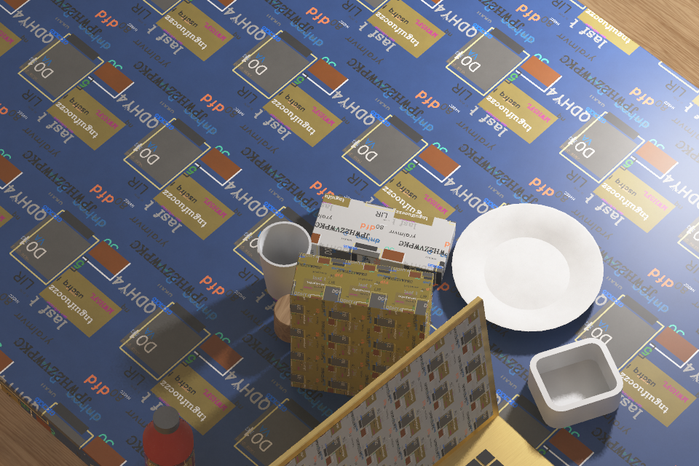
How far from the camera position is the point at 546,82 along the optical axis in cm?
359.1

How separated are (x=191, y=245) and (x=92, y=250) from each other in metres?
0.123

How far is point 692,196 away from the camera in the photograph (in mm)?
3496

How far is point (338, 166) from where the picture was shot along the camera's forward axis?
351.5cm

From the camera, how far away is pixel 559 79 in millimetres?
3593

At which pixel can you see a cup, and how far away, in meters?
(282, 255), 3.400 meters

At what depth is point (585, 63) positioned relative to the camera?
3.608m

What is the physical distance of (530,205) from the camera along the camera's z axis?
3.461 metres

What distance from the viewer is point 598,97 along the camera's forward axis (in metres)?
3.579

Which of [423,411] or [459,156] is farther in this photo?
[459,156]

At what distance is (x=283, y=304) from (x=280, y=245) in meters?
0.079

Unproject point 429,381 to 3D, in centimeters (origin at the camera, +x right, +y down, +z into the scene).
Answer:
(9.1, 17.0, 315.6)

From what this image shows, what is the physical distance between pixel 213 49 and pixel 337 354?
549mm

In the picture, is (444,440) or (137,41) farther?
(137,41)

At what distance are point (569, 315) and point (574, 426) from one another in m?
0.146

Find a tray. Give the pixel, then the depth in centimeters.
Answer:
(574, 383), 334.1 centimeters

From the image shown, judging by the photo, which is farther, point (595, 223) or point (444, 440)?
point (595, 223)

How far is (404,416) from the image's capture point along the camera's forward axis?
3.158 m

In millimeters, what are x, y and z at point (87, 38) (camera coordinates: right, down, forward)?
(-343, -254, 3621)
